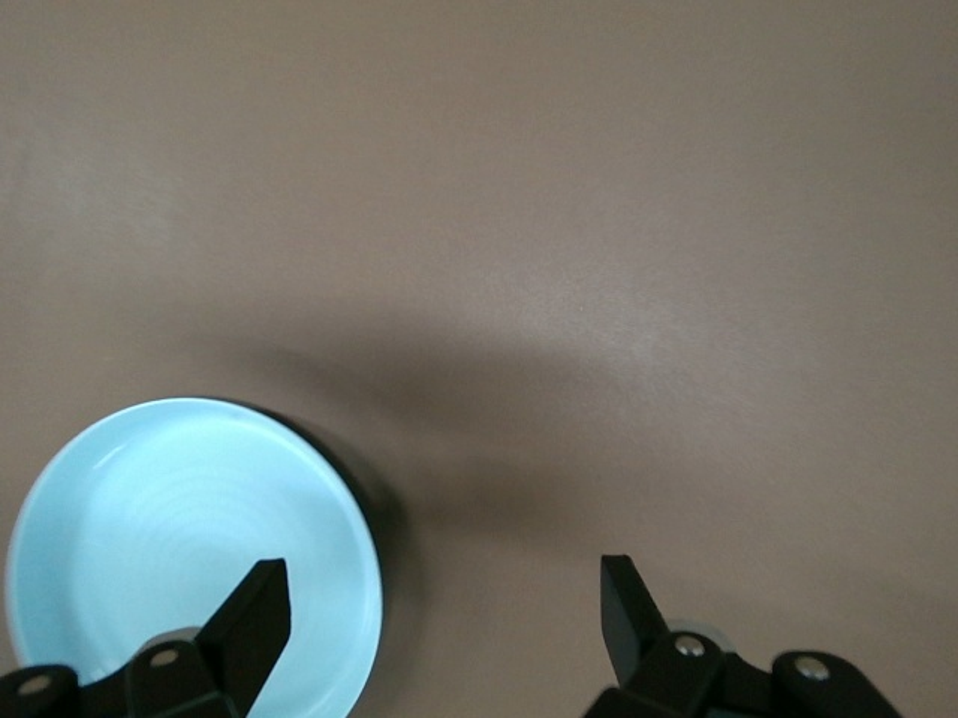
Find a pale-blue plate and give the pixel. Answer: (163, 552)
